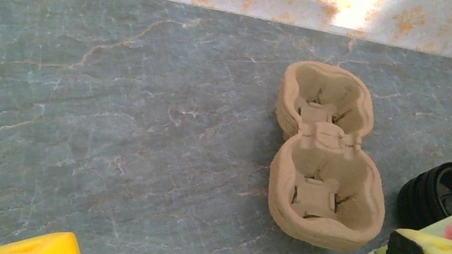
Query: How is the two-cup pulp carrier positioned relative to the gripper's fingertips? Answer with x, y, z in cm, where the camera axes are x right, y down, z forward.
Result: (10.2, -0.6, 23.7)
Query: How many cm is the loose black lid from the camera along each axis? The axes are x right, y down, z forward; give signed x, y, z.
Result: (23.9, 7.0, 35.0)
